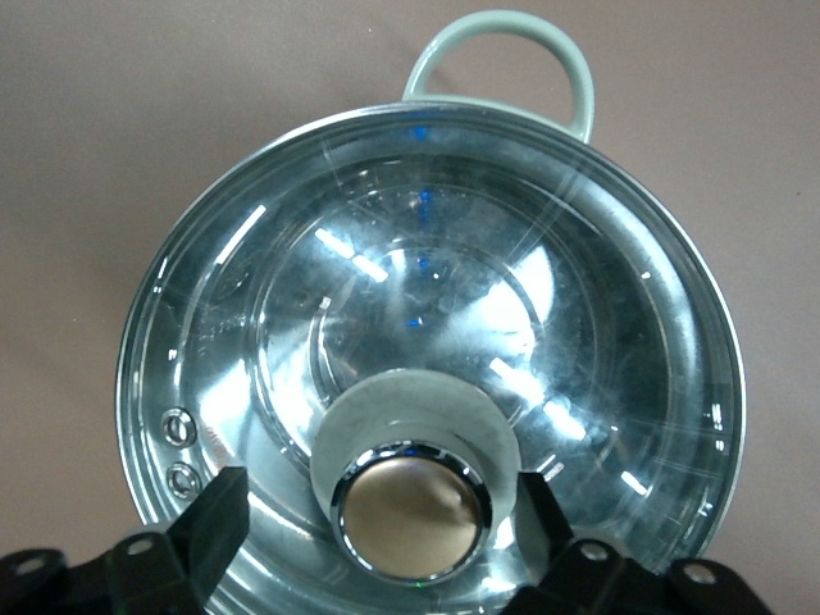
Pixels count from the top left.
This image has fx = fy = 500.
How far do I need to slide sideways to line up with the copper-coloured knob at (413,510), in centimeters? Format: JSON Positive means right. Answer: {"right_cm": 1.0}
